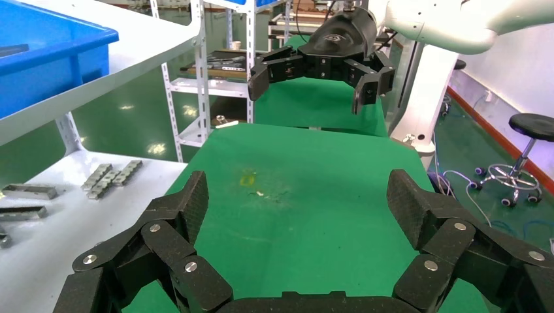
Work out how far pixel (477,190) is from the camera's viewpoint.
approximately 2.109 m
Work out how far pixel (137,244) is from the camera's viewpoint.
approximately 0.105 m
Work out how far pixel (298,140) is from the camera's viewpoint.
approximately 0.797 m
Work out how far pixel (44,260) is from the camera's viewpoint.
approximately 0.570 m
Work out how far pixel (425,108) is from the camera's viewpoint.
approximately 1.676 m
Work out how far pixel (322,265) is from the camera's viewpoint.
approximately 0.472 m
